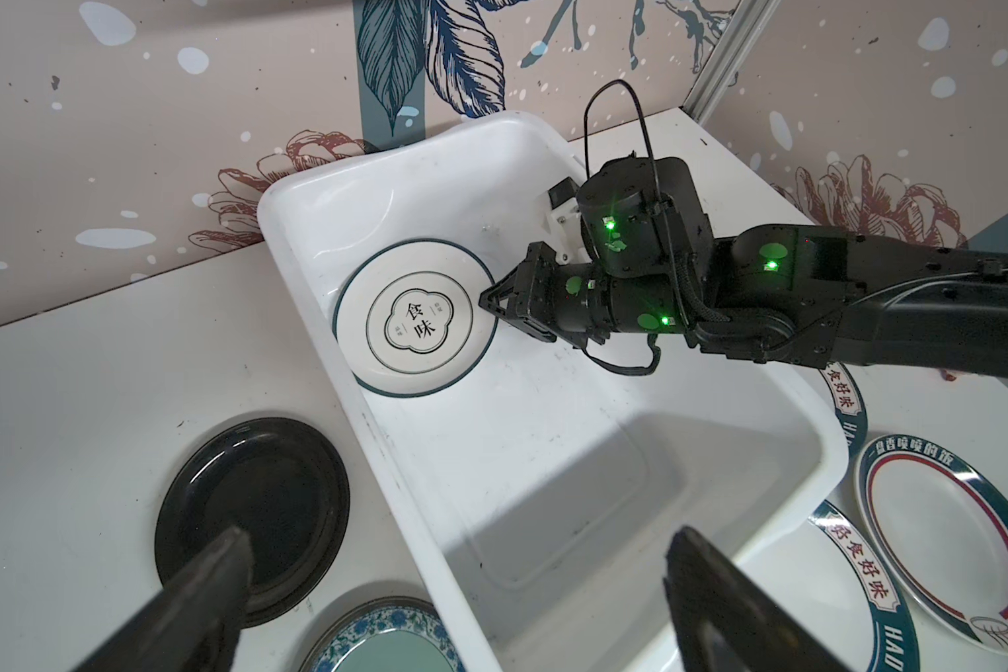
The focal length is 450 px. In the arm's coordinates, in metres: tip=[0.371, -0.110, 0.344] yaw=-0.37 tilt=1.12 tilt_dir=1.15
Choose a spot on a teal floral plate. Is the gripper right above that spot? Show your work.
Teal floral plate: at (387, 654)
Going straight down, the gripper lands at: (409, 631)
Offset right in the picture ≈ -0.016 m
Offset up in the picture ≈ -0.013 m
Picture right, in the arm's axes = (cos(yaw), sin(yaw)) = (cos(-0.37), sin(-0.37)) = (0.932, -0.362)
Picture up, in the arm's axes = (-sin(yaw), cos(yaw)) = (0.362, 0.932)
Move = offset right × picture right + offset up × picture up = -0.016 × (0.932, -0.362) + (-0.013) × (0.362, 0.932) = (-0.020, -0.006) m
Goal = tip + move = (0.371, -0.110) + (-0.020, -0.006) = (0.351, -0.116) m
Length of the move = √((-0.020)² + (-0.006)²) = 0.021 m
Lined up (within 0.02 m)? 0.021 ≥ 0.02, so no
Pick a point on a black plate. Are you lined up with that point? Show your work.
Black plate: at (263, 480)
Going straight down, the gripper lands at: (409, 631)
Offset right in the picture ≈ -0.134 m
Offset up in the picture ≈ 0.102 m
Picture right, in the arm's axes = (cos(yaw), sin(yaw)) = (cos(-0.37), sin(-0.37)) = (0.932, -0.362)
Picture up, in the arm's axes = (-sin(yaw), cos(yaw)) = (0.362, 0.932)
Move = offset right × picture right + offset up × picture up = -0.134 × (0.932, -0.362) + 0.102 × (0.362, 0.932) = (-0.088, 0.144) m
Goal = tip + move = (0.371, -0.110) + (-0.088, 0.144) = (0.283, 0.034) m
Length of the move = √((-0.088)² + 0.144²) = 0.169 m
Lined up (within 0.02 m)? 0.169 ≥ 0.02, so no
